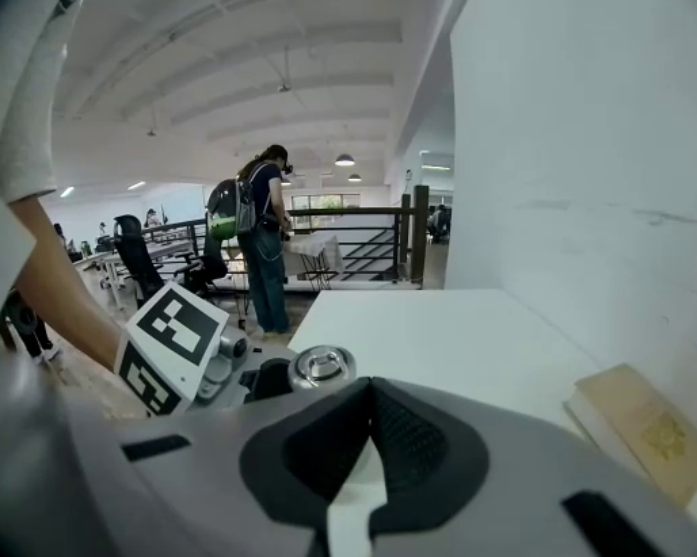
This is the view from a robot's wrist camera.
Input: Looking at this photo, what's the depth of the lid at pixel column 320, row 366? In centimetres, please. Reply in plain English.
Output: About 14.4 centimetres.
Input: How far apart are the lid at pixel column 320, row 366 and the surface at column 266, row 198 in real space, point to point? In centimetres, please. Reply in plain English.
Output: It comes to 159.2 centimetres.
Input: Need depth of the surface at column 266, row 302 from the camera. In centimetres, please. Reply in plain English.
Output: About 185.9 centimetres.
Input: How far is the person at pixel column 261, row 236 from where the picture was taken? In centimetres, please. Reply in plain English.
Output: That's 152.8 centimetres.
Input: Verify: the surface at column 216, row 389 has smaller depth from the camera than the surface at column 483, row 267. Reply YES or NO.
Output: YES
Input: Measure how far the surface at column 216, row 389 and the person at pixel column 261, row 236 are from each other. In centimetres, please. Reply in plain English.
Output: Estimated: 156.4 centimetres.
